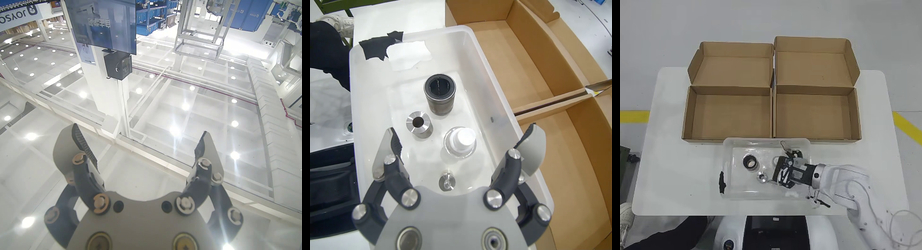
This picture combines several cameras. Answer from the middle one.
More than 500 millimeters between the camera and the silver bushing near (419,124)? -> no
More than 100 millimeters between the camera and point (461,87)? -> yes
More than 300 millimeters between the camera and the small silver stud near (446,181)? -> no
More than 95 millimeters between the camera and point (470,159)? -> yes
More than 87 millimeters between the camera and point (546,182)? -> yes
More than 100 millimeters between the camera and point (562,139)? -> yes
